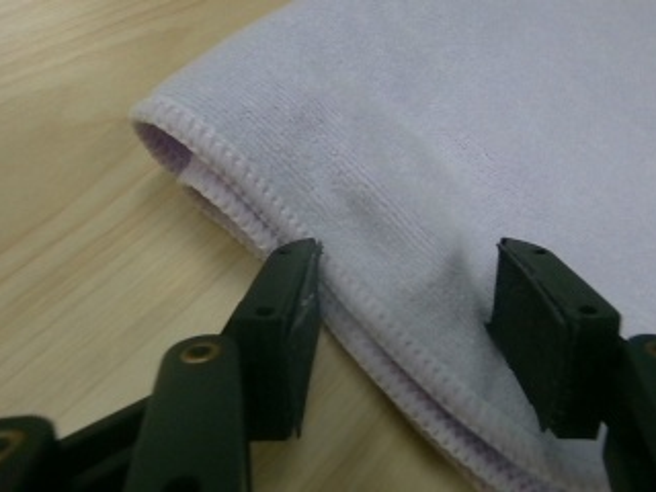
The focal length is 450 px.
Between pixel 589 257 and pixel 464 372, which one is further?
pixel 589 257

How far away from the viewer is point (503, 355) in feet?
0.294

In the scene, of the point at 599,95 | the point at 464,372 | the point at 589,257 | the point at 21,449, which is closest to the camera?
the point at 21,449

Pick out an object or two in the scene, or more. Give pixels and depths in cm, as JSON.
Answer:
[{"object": "towel", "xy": [544, 154], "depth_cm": 14.3}]

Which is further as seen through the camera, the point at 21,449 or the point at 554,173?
the point at 554,173

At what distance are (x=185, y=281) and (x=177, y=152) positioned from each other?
0.031 meters

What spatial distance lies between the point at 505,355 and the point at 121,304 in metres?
0.086

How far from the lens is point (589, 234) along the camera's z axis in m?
0.130

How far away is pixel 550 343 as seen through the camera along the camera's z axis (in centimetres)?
7.0

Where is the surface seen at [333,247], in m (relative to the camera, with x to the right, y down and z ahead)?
(0.001, 0.000, 0.094)

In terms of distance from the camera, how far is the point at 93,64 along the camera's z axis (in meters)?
0.134

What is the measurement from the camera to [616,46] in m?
0.183

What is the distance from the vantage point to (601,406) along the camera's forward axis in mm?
68

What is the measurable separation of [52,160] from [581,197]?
15.3cm

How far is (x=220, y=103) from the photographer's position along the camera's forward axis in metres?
0.095

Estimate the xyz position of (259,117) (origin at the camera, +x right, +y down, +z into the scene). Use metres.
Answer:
(-0.014, -0.027, 0.097)

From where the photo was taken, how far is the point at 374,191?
0.099 m

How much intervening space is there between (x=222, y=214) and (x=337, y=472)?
0.207ft
